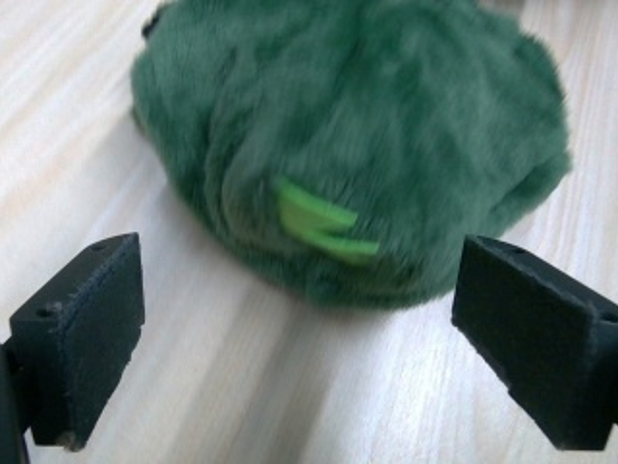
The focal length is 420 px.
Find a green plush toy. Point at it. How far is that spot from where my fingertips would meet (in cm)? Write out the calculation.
Where the fingertips would meet: at (298, 260), depth ≈ 11.4 cm
Green plush toy: at (352, 120), depth ≈ 10.0 cm
Forward = object depth - fingertip depth = 10.0 - 11.4 = -1.4 cm
Right of the fingertips ≈ 1.2 cm
Down from the fingertips ≈ -3.4 cm
Distance = sqrt(forward^2 + right^2 + down^2) = sqrt((-1.4)^2 + 1.2^2 + (-3.4)^2) = 3.9 cm
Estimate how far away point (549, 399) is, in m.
0.071
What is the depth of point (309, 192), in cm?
9.7
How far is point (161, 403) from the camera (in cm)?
13.8
